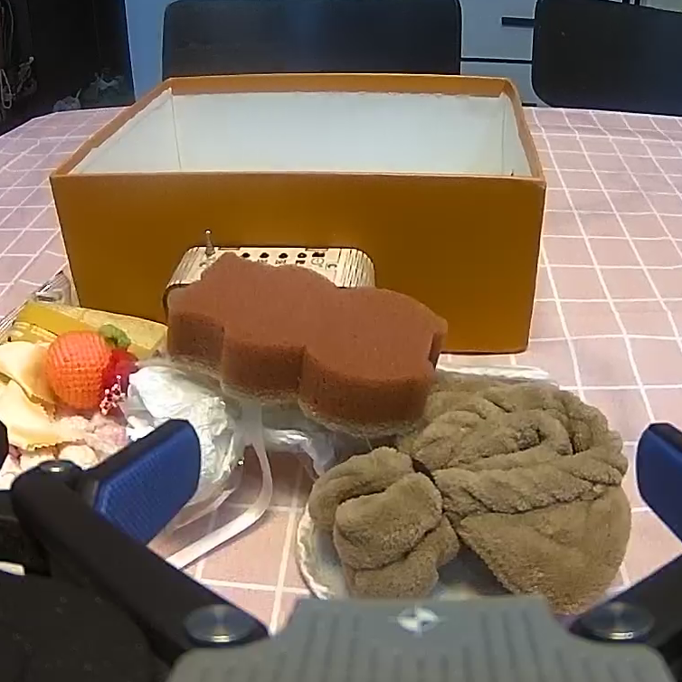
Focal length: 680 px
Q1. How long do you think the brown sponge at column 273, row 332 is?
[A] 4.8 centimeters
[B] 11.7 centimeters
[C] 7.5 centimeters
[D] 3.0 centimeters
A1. B

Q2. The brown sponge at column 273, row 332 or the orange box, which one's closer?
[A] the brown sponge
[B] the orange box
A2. A

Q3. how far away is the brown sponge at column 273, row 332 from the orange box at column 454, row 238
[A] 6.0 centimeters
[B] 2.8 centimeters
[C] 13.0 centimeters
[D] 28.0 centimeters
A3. C

